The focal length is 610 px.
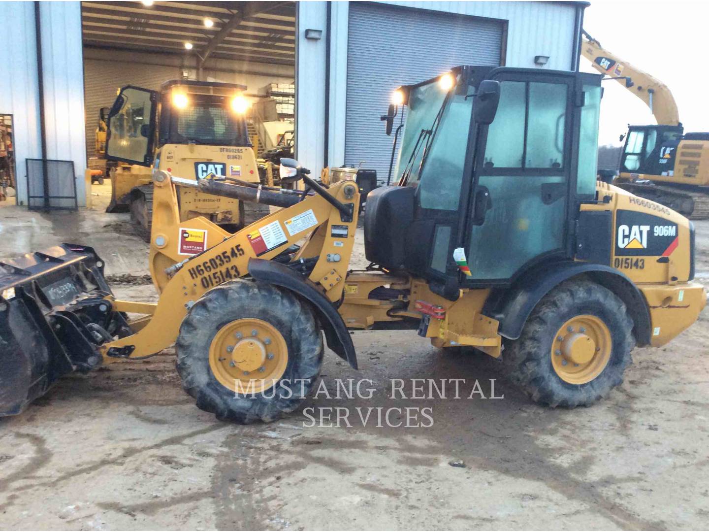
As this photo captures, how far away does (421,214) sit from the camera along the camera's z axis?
421 cm

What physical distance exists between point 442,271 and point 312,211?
100cm

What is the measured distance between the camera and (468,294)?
443cm

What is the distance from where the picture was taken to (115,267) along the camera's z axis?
29.2 feet

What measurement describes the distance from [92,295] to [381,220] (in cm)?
227

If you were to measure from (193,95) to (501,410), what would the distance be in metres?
8.18

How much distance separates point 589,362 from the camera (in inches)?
179

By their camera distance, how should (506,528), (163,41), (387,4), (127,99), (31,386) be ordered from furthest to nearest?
(163,41) → (387,4) → (127,99) → (31,386) → (506,528)

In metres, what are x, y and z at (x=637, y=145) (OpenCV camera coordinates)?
(9.51, -4.05, 20.34)

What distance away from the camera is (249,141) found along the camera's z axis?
10984 mm

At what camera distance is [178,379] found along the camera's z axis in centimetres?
470

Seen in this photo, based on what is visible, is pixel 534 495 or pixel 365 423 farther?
pixel 365 423

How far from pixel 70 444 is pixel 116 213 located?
10808 millimetres

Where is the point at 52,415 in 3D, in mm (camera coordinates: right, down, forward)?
(-1968, 978, 3949)

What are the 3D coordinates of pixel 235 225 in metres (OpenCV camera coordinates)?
(-2.13, -0.73, 10.84)

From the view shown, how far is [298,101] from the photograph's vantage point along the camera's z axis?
48.7ft

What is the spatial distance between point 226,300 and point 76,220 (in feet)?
33.1

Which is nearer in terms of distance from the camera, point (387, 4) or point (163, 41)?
point (387, 4)

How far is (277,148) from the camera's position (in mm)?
19438

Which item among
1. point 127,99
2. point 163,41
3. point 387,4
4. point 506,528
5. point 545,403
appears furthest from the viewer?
point 163,41

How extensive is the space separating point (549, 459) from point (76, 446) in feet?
9.29

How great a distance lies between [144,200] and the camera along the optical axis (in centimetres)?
1138

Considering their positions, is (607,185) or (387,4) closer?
(607,185)
